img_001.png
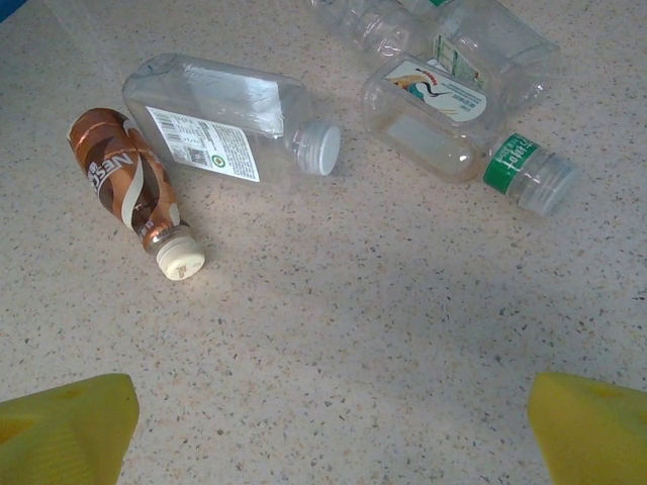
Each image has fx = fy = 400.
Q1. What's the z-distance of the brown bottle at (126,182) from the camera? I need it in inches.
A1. 11.7 in

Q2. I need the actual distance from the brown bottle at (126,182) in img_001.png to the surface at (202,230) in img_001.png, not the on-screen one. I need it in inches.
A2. 2.6 in

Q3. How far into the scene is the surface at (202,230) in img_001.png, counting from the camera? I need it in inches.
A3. 12.9 in

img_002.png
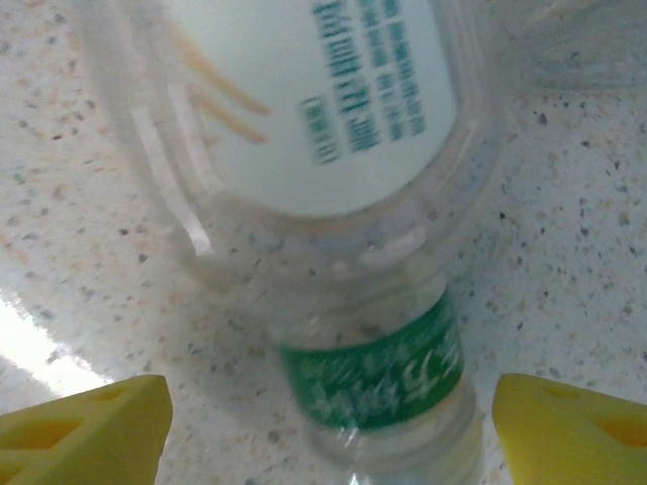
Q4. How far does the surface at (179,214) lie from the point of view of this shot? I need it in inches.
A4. 4.2 in

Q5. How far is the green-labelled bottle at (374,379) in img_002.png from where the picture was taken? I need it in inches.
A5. 2.6 in

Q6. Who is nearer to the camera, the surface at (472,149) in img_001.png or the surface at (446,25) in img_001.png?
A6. the surface at (472,149) in img_001.png

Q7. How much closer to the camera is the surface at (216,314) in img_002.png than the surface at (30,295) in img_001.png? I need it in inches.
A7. 8.2 in

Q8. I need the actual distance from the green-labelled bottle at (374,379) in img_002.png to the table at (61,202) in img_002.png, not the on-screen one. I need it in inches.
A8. 3.7 in

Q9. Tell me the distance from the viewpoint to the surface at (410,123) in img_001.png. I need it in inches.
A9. 11.3 in

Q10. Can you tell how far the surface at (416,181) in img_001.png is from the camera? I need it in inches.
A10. 12.6 in

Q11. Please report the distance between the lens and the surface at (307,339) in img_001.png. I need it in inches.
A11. 10.6 in

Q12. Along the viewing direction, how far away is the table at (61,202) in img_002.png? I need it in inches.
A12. 4.1 in

